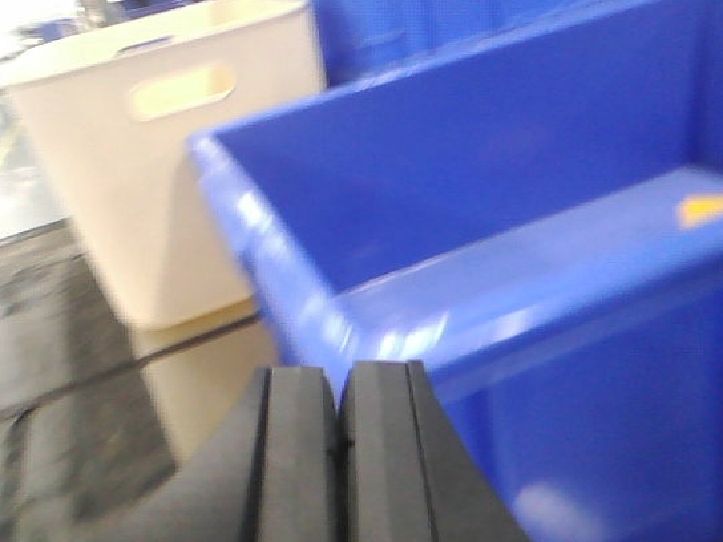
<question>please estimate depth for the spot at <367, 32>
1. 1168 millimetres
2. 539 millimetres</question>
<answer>2</answer>
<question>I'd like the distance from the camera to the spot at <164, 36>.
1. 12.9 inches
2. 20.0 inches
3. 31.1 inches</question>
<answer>3</answer>
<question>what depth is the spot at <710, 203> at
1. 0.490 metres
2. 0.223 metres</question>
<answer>1</answer>
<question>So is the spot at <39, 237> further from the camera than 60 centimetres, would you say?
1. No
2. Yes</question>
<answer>2</answer>
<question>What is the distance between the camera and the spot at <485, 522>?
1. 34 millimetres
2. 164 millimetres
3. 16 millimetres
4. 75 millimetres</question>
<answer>4</answer>
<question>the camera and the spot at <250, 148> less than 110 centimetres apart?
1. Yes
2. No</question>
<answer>1</answer>
